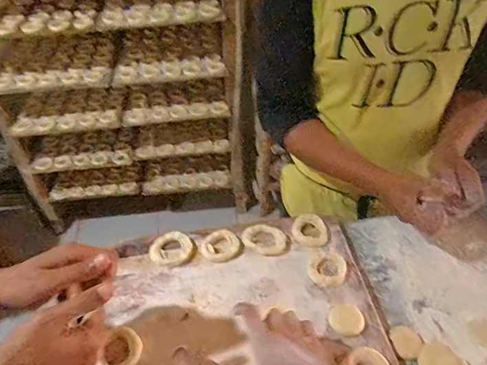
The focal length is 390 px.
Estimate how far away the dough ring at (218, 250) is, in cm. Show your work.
Opposite edges: (200, 245), (242, 245)
Physical size ≈ 7.4 cm
Size in pixels = 242 − 200 = 42 px
Distance = focal length × physical size / size in pixels = 390 × 7.4 / 42 = 68.7 cm
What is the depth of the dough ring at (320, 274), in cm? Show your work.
Opposite edges: (307, 270), (348, 270)
Physical size ≈ 6.8 cm
Size in pixels = 348 − 307 = 41 px
Distance = focal length × physical size / size in pixels = 390 × 6.8 / 41 = 64.7 cm
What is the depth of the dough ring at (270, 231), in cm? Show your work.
Opposite edges: (241, 233), (287, 247)
Physical size ≈ 8.4 cm
Size in pixels = √((287 − 241)² + (247 − 233)²) = 48 px
Distance = focal length × physical size / size in pixels = 390 × 8.4 / 48 = 68.2 cm
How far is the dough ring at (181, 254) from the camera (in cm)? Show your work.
Opposite edges: (148, 249), (196, 248)
Physical size ≈ 8.1 cm
Size in pixels = √((196 − 148)² + (249 − 248)²) = 48 px
Distance = focal length × physical size / size in pixels = 390 × 8.1 / 48 = 65.8 cm
